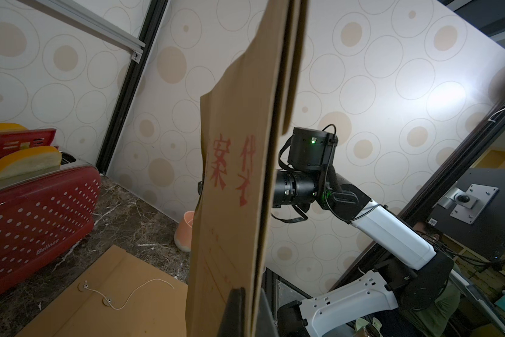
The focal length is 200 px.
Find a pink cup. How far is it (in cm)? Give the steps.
Location: (184, 230)
Edges: (181, 250), (185, 212)
Span in pixels = sqrt((185 - 181)**2 + (250 - 212)**2) = 38 px
Real span ~ 11.3 cm
Distance = focal length * real span / span in pixels = 200 * 11.3 / 38 = 59.5 cm
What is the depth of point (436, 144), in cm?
63.6
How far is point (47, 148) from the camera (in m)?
0.340
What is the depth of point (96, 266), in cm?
46.2
